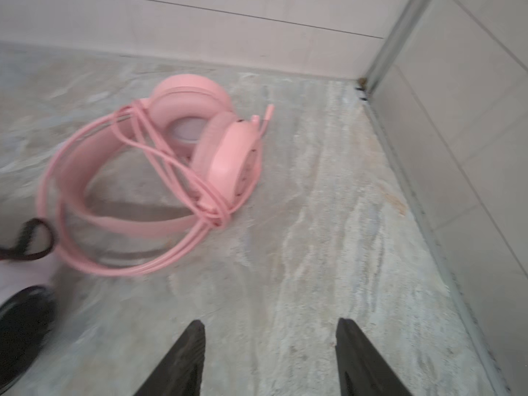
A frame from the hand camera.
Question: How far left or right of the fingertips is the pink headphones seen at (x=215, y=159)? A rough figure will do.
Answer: 5 cm left

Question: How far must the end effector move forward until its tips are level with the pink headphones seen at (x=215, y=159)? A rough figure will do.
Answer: 15 cm

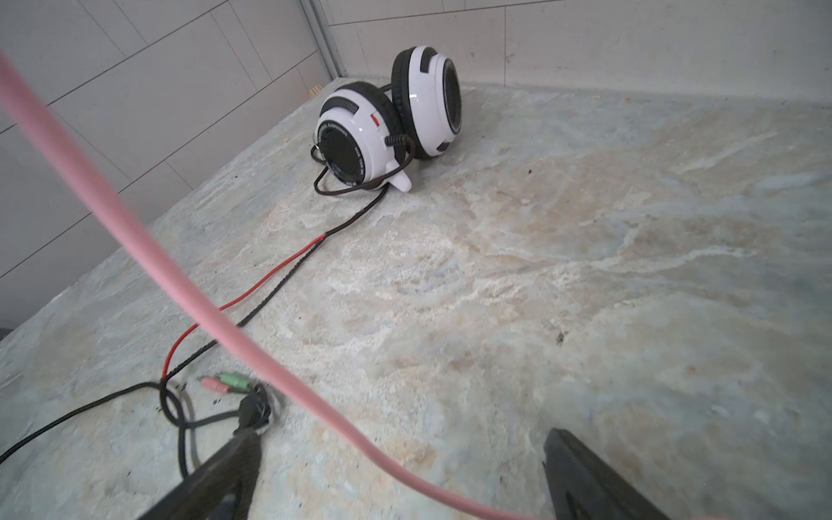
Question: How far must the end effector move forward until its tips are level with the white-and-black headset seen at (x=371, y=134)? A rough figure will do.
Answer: 25 cm

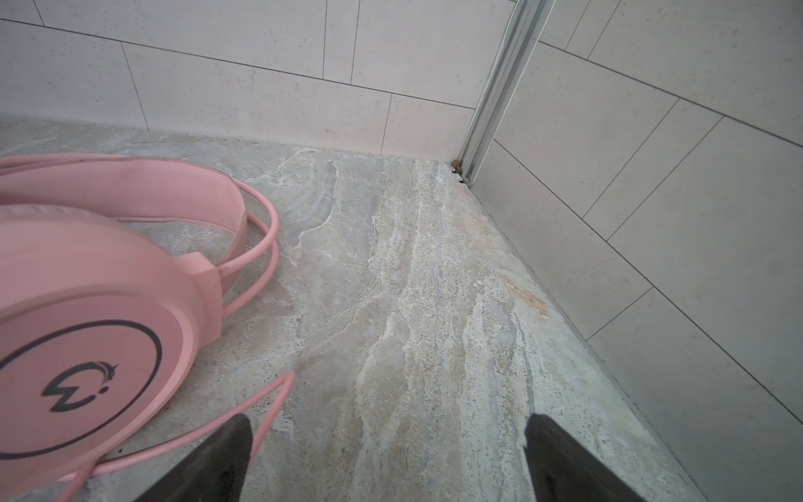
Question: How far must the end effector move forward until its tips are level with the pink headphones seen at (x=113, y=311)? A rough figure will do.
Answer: 3 cm

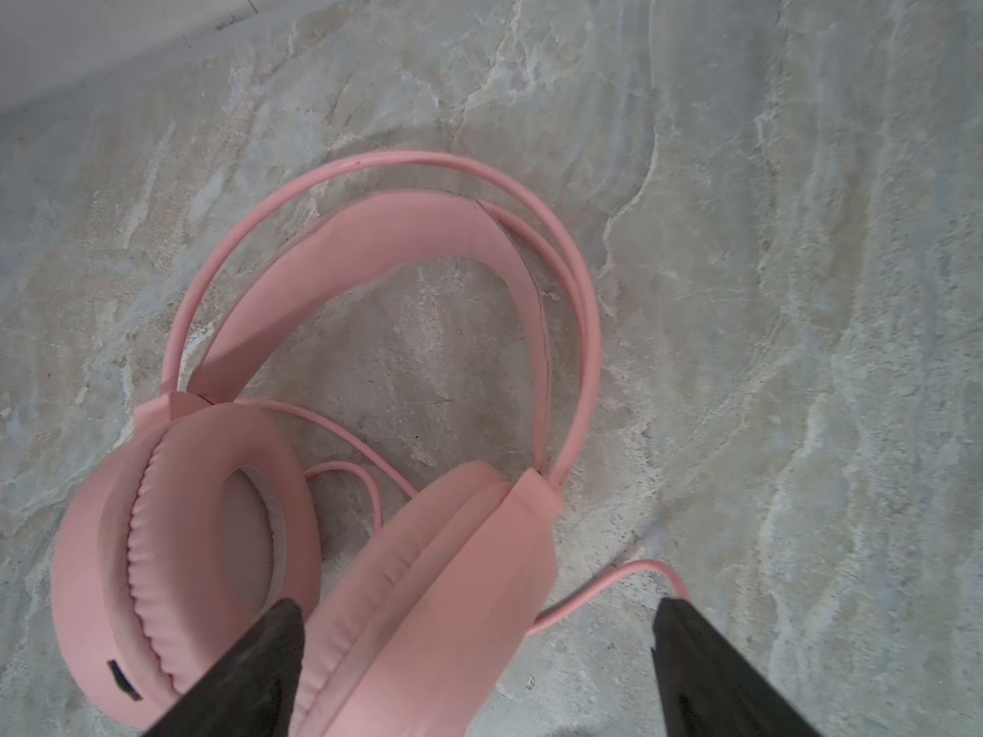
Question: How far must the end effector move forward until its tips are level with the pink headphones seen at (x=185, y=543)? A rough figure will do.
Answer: 4 cm

